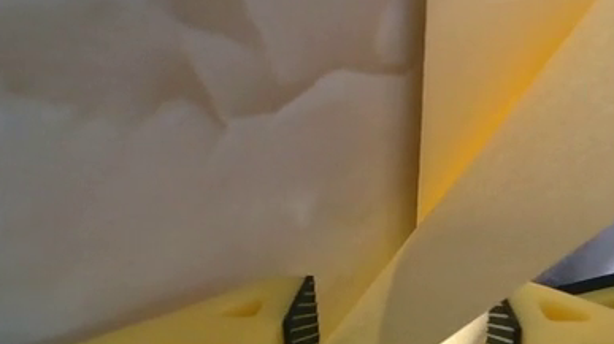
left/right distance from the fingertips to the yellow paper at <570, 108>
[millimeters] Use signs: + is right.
21

